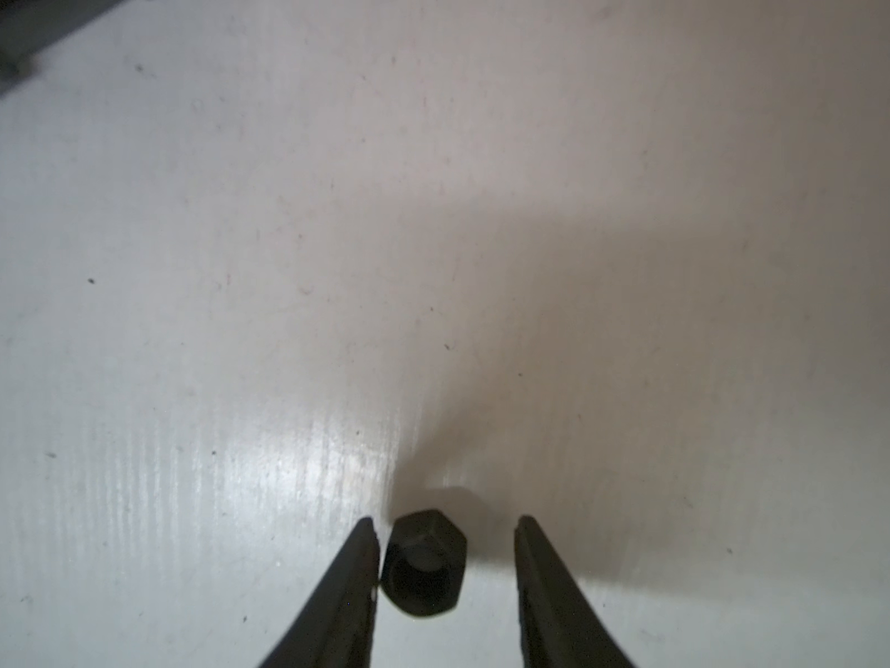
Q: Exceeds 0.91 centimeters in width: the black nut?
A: Yes
